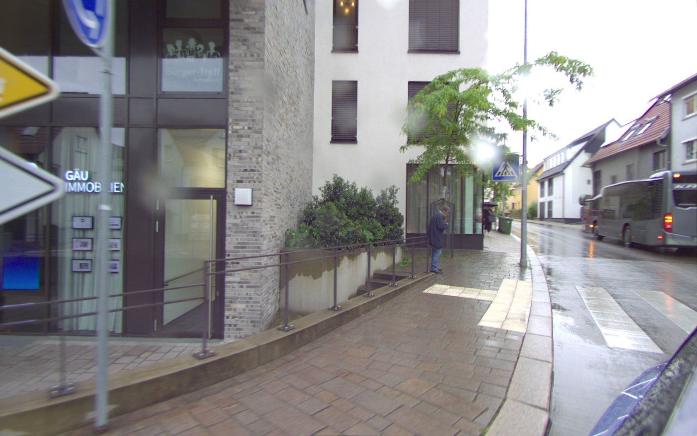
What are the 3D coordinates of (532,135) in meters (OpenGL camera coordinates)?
(5.42, 2.16, -10.34)

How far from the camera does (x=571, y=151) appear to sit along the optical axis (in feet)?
138

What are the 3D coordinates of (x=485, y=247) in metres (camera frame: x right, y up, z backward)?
(5.65, -1.28, -14.39)

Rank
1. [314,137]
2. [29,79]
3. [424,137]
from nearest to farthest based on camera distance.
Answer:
[29,79] < [424,137] < [314,137]

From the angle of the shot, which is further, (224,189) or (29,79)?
(224,189)

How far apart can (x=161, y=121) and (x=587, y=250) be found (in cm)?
1531

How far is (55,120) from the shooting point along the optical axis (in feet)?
20.5

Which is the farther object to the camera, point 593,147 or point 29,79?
point 593,147

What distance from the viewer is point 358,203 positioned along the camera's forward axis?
1029 cm

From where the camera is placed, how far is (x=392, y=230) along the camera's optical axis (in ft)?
31.3

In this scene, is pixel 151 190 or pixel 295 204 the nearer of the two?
pixel 151 190

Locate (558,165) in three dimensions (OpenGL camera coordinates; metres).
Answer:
(27.44, 5.92, -46.10)

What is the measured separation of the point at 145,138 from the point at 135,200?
104 centimetres

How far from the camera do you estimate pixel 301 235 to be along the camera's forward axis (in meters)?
8.58

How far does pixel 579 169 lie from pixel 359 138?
37.5 meters

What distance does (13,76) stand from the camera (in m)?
2.14

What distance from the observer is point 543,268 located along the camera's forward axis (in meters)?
9.86

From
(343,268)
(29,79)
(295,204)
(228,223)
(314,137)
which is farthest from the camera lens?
(314,137)

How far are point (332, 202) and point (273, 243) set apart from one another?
8.73 ft

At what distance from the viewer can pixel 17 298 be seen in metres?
8.87

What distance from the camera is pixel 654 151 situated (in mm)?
24313

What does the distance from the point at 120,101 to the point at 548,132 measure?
33.6 ft

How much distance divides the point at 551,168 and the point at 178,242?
176 ft
